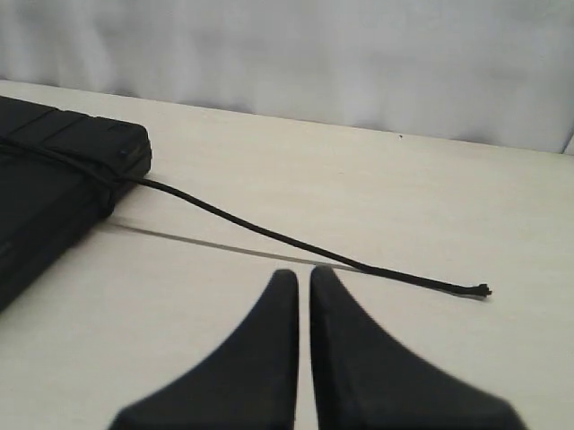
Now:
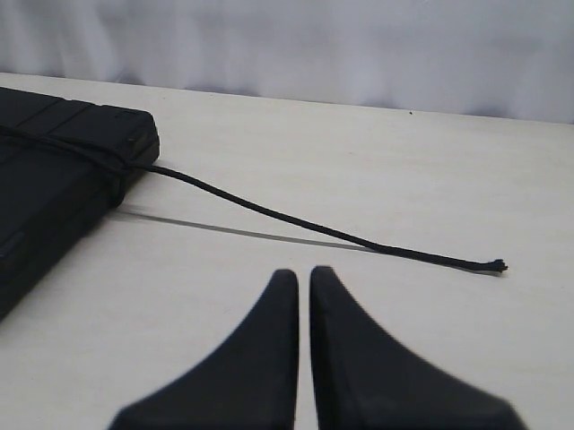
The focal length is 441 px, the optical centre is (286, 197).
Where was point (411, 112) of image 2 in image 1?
[401, 135]
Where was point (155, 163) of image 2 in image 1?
[146, 176]
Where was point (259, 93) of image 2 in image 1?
[253, 110]
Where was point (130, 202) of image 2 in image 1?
[119, 214]
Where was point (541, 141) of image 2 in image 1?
[527, 169]
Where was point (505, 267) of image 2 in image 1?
[489, 292]
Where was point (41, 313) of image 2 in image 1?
[24, 325]
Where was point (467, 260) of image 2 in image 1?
[452, 283]
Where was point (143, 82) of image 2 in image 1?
[138, 95]
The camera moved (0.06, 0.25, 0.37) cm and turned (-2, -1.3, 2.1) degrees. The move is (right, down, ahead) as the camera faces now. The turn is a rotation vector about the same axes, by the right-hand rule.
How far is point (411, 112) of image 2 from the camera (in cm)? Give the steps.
In image 1: (401, 135)
Lens distortion: small
With the camera's turn undone = (401, 135) rotated by (2, 1.3, -2.1) degrees = (410, 114)
Shift in y = 114 - 112 = 2 px, too small to triangulate
Depth: about 70.3 cm
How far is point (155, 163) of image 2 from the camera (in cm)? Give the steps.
In image 1: (146, 176)
Lens distortion: small
With the camera's turn undone = (146, 176) rotated by (2, 1.3, -2.1) degrees = (156, 166)
Shift in y = 166 - 163 = 3 px, too small to triangulate
Depth: about 52.6 cm
